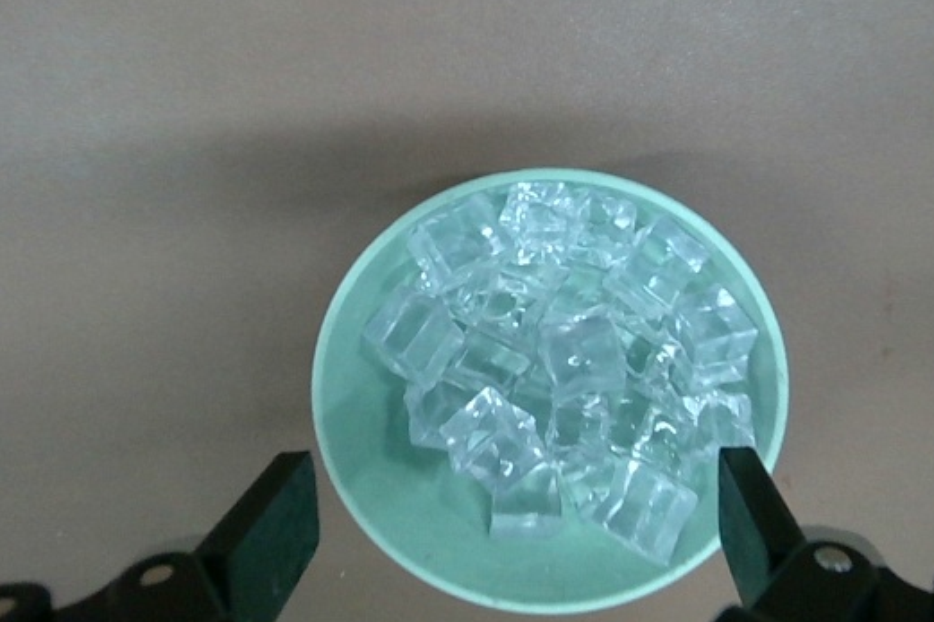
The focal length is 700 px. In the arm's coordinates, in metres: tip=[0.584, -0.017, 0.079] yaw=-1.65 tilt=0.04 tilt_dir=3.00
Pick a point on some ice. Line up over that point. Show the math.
Ice: pixel (570, 361)
Going straight down, the gripper lands at: (526, 382)
Gap right in the image ≈ 0.014 m
Gap up in the image ≈ 0.006 m
Image right, in the arm's axes = (cos(yaw), sin(yaw)) = (cos(-1.65), sin(-1.65)) = (-0.079, -0.997)
Image up, in the arm's axes = (-sin(yaw), cos(yaw)) = (0.997, -0.079)
Move = gap right × image right + gap up × image up = 0.014 × (-0.079, -0.997) + 0.006 × (0.997, -0.079) = (0.005, -0.014) m
Target = tip + move = (0.584, -0.017) + (0.005, -0.014) = (0.589, -0.031) m
Distance to move = √(0.005² + (-0.014)²) = 0.015 m
Lined up to begin with (within 0.02 m)? 0.015 < 0.02, so yes
